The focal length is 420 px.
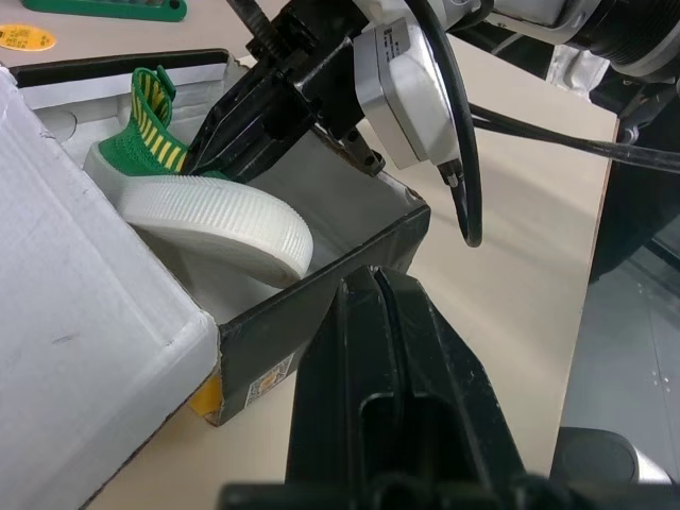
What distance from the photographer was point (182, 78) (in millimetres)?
248

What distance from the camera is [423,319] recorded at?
0.235ft

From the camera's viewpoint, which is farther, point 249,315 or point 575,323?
point 575,323

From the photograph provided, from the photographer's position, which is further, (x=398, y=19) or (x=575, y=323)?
(x=575, y=323)

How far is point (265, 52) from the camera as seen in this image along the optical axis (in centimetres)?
18.2

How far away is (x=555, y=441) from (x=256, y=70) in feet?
0.776

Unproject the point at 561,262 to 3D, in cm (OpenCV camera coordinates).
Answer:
(17.4, 0.5, 32.9)

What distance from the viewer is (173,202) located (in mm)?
146

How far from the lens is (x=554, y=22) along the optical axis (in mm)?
210

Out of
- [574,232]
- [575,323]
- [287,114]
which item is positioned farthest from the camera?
[574,232]

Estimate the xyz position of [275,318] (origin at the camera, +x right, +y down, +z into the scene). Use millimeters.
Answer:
(-23, 22, 148)

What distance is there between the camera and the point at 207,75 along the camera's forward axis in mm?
260

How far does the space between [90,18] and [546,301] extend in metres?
0.476

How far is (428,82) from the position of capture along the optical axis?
0.133 metres

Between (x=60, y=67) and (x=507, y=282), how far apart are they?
0.957ft

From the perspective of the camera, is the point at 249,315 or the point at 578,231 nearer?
the point at 249,315

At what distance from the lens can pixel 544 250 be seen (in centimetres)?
33.5

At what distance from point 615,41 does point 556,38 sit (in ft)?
0.102

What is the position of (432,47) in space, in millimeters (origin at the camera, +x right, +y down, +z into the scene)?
(29, -67, 134)

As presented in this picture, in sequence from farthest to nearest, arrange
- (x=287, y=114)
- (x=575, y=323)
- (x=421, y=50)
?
(x=575, y=323)
(x=287, y=114)
(x=421, y=50)

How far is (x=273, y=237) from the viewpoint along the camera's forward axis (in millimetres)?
150

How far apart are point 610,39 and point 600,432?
343mm
